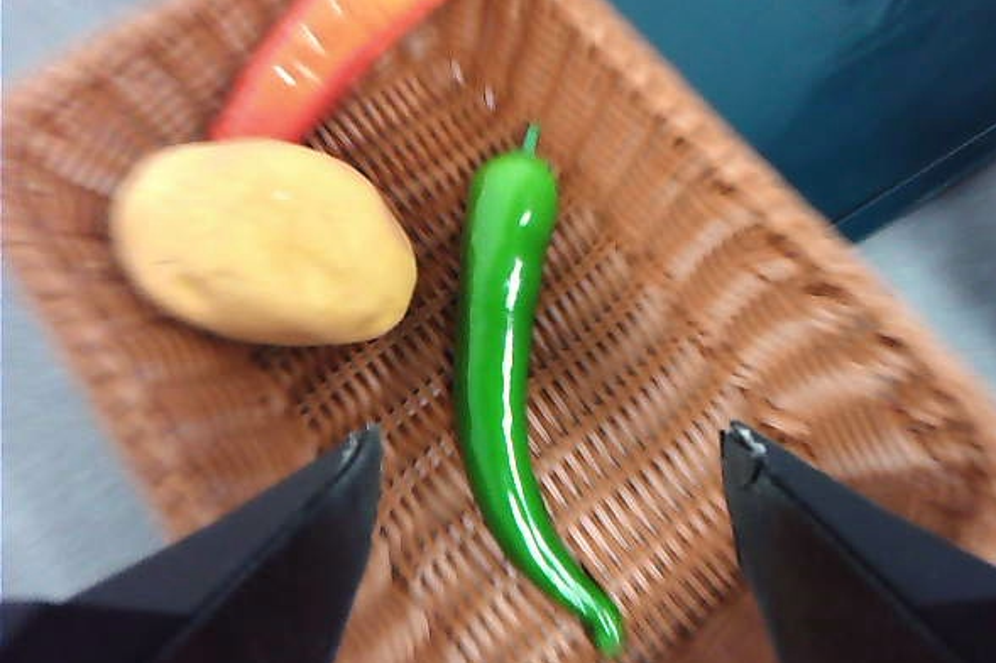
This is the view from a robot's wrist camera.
(1) which way to nudge the arm for the brown woven wicker basket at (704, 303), left or right
Solution: Right.
(2) What lateral offset do the fingertips have to make up to be aligned with the pepper at (513, 193)?
Solution: 1.3 cm left.
(3) Tell me how much farther the gripper must advance to line up with the brown woven wicker basket.
Solution: 13.2 cm.
(4) Along the gripper's pointing direction, how far is the fingertip plane from the pepper at (513, 193)?
Solution: 13.5 cm.
(5) In the gripper frame, where vertically is the pepper at (513, 193) compared with the gripper's line of pointing?
Solution: 1.4 cm up.
